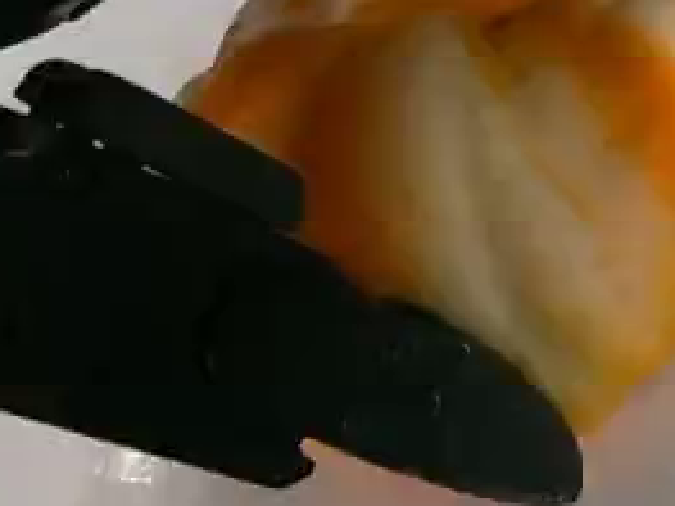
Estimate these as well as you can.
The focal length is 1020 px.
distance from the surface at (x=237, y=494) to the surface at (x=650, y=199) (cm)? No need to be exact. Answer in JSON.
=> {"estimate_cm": 9}
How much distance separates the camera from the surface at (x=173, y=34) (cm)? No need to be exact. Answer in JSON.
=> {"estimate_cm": 25}
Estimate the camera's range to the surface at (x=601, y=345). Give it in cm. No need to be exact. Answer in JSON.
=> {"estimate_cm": 13}
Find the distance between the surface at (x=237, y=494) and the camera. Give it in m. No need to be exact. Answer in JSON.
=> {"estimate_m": 0.17}
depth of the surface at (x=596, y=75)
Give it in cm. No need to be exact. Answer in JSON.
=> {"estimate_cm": 13}
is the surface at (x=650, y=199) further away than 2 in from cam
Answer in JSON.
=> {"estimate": true}
